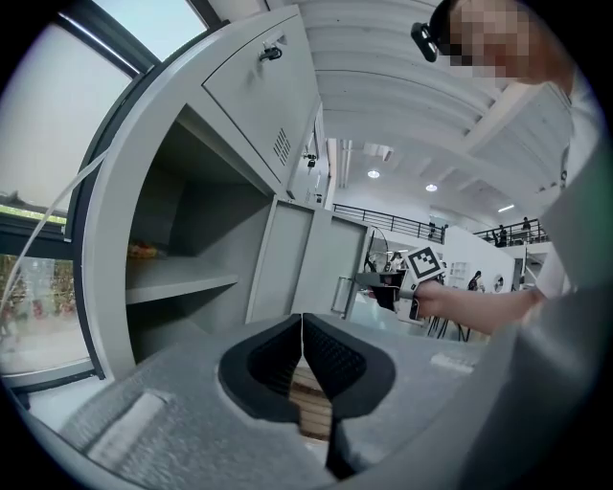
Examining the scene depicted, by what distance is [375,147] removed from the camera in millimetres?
4353

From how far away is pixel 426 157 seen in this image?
1.25m

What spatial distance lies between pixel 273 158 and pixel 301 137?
0.577 ft

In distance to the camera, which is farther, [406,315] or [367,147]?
[367,147]

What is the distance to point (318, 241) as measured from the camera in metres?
0.34

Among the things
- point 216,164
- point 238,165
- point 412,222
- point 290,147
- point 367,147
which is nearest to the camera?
point 238,165

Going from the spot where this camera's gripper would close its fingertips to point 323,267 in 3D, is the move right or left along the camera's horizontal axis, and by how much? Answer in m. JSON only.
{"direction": "right", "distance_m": 0.037}

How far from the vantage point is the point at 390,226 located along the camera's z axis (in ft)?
18.84

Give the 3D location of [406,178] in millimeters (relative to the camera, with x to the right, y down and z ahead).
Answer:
(4220, -2669, 4979)

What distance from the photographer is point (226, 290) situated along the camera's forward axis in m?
0.34

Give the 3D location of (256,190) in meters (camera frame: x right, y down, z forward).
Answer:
(-0.122, -0.131, 0.342)

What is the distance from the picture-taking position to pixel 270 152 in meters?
0.25

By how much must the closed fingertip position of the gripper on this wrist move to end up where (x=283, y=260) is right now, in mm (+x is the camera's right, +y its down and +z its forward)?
(-58, -11, 219)

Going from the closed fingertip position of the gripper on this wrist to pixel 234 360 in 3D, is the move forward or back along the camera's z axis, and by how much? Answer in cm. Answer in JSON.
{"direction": "back", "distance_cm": 6.0}

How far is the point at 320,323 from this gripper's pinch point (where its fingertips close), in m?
0.02

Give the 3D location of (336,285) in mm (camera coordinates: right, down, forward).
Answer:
(81, 110, 355)

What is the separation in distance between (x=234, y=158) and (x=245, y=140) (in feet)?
0.11

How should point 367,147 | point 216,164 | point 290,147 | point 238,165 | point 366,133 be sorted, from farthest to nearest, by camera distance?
point 367,147
point 366,133
point 290,147
point 216,164
point 238,165

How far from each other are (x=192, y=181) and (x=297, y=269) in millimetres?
432

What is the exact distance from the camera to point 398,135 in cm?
115.9

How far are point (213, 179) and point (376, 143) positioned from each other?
178.1 centimetres

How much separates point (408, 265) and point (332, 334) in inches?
10.45

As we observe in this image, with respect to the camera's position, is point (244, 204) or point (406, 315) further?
point (244, 204)

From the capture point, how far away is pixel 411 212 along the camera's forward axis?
17.572 ft

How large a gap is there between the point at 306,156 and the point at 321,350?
1.562ft

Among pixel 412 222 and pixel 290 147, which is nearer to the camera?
pixel 290 147

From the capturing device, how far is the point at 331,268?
35.3 cm
